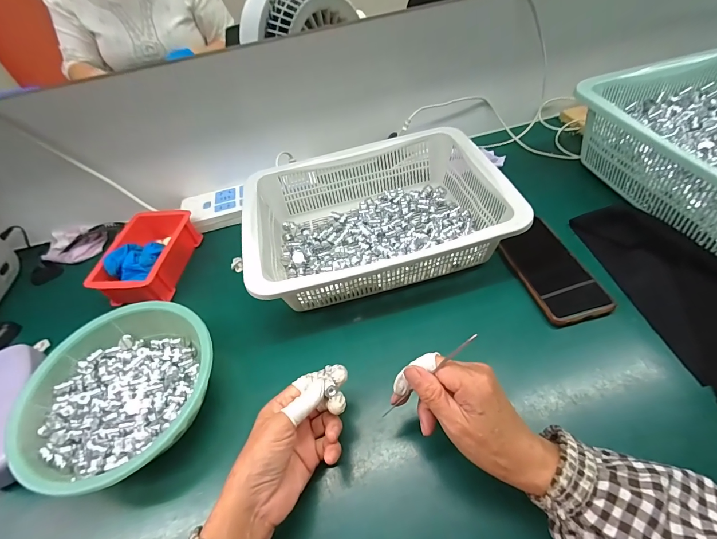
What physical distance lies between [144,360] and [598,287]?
1.776ft

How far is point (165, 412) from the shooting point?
13.82 inches

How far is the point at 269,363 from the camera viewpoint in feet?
1.40

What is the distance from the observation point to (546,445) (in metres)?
0.26

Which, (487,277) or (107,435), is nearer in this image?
(107,435)

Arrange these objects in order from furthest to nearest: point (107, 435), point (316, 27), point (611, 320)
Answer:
point (316, 27) > point (611, 320) > point (107, 435)

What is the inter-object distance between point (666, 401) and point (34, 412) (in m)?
0.62

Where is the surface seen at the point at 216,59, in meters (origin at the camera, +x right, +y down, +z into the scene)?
(-0.231, -0.340, 0.555)

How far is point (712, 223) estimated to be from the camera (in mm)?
384

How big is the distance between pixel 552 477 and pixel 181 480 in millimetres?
370

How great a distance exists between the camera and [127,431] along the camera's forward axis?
13.45 inches

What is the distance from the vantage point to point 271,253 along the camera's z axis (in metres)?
0.45

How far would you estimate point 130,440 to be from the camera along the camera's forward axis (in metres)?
0.33

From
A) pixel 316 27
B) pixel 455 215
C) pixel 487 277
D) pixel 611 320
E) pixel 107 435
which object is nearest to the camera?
pixel 107 435

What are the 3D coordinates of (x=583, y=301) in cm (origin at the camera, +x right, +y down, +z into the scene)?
(26.8, 3.9, 40.8)

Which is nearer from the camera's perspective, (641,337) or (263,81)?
(641,337)

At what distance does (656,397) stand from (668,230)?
210 millimetres

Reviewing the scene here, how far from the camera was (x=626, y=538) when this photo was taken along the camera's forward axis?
21.8 cm

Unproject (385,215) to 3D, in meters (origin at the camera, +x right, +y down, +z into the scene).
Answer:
(0.040, -0.081, 0.520)

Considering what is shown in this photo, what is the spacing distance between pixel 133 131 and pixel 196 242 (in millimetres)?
200

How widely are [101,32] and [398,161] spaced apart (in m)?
0.97

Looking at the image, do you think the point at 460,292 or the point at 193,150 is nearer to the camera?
the point at 460,292

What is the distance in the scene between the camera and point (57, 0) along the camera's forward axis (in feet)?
2.87
